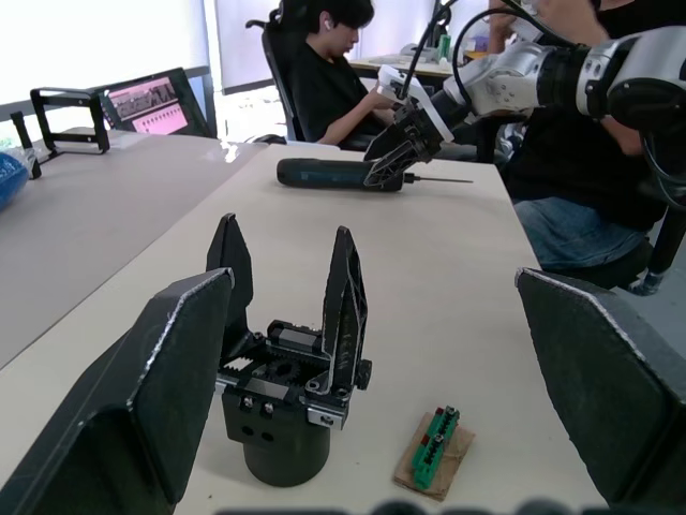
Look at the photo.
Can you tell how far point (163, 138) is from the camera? Around 77.4 cm
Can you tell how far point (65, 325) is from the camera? Around 32.1 cm
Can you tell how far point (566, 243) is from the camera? Around 92.7 cm
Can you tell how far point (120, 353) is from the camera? Around 6.5 cm
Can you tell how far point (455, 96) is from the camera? Around 49.2 cm
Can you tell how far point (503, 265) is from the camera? Around 42.3 cm
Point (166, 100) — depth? Around 107.5 cm
